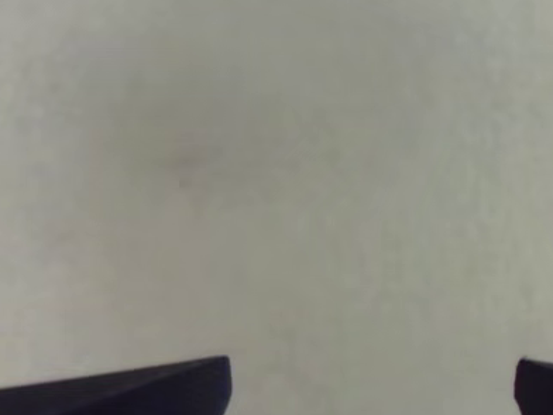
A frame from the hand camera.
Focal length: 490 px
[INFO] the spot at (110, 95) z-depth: 209 millimetres
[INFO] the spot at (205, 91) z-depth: 223 millimetres
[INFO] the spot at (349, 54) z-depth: 247 millimetres
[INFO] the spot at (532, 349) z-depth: 284 millimetres
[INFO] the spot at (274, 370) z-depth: 229 millimetres
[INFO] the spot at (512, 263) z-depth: 278 millimetres
